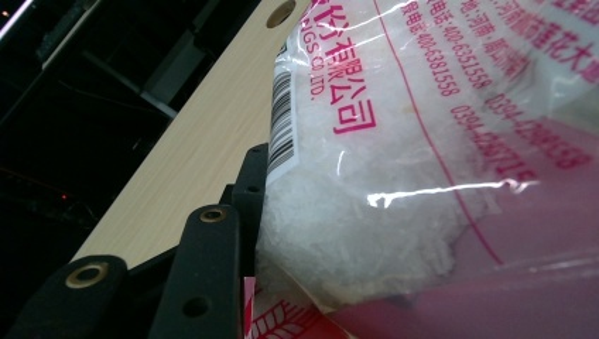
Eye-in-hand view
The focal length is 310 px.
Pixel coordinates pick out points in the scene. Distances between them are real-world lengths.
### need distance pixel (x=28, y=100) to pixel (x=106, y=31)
Around 0.651 m.

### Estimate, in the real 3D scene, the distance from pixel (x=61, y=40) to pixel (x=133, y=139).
They're about 0.545 m apart.

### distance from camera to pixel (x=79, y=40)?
Its depth is about 0.850 m.

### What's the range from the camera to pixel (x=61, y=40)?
Somewhere near 0.992 m.

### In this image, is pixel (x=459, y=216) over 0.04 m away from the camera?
yes

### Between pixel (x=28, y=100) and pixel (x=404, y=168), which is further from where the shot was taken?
Pixel (x=28, y=100) is the farther one.

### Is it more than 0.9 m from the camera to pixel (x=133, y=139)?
yes

